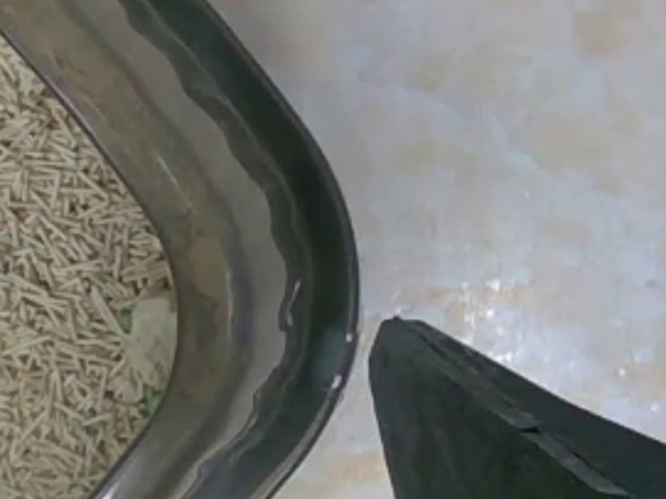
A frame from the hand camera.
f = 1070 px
Q: The spot at pixel 50,399 — depth? No need to be exact. Write numbers in words.
A: Twenty-nine centimetres.
Q: Distance from camera to the spot at pixel 219,183 minus distance to the spot at pixel 414,460: what is it? No need to be exact. Write numbers in words.
A: Eight centimetres.
Q: Say the depth of the spot at pixel 131,79. No need to be exact. Write numbers in words.
A: Twenty-one centimetres.
Q: Find the distance between the spot at pixel 414,438 and the camera. No need to be exact. Write numbers in words.
A: Fourteen centimetres.
Q: If you measured from the camera, would the spot at pixel 369,483 or the spot at pixel 23,43 be closer?
A: The spot at pixel 23,43.
Q: Roughly how far is the spot at pixel 369,483 from the spot at pixel 414,438 in the actual scene? No need to be exact. Write numbers in words.
A: Eighteen centimetres.
